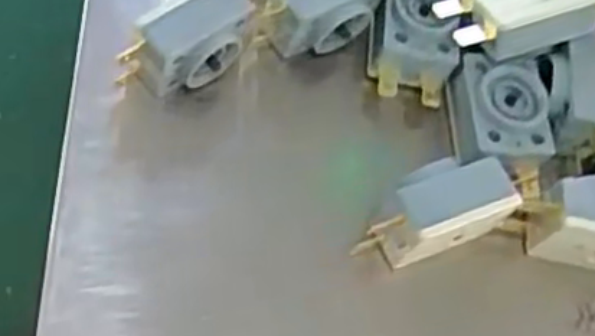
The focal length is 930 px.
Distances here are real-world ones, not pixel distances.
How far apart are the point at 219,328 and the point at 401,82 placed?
107 millimetres

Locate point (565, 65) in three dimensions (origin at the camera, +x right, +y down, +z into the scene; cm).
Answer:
(8.8, -3.4, 33.0)

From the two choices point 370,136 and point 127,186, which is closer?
point 127,186

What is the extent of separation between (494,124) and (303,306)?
0.09 m

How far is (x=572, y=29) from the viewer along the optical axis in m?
0.33

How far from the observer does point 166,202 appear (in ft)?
0.98

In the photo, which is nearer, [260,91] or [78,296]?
[78,296]

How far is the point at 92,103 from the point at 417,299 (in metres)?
0.12

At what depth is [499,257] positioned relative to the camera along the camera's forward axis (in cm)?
32.5

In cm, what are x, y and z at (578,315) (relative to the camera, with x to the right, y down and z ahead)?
(8.8, 4.7, 31.6)

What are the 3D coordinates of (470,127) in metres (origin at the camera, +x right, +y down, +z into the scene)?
(0.056, -0.013, 0.320)

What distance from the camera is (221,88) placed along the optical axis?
1.051 feet

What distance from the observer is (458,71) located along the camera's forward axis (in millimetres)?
327

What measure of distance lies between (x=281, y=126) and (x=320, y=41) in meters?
0.03

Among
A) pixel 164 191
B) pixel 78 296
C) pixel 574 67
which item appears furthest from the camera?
pixel 574 67

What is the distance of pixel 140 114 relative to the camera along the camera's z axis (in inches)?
12.20

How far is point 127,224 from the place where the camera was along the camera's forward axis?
0.29 metres

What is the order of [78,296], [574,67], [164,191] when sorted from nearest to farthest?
[78,296] → [164,191] → [574,67]

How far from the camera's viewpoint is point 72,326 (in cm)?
26.7

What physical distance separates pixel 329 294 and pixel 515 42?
0.339 feet

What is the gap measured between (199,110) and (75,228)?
0.212 feet

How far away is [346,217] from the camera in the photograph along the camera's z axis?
315 mm
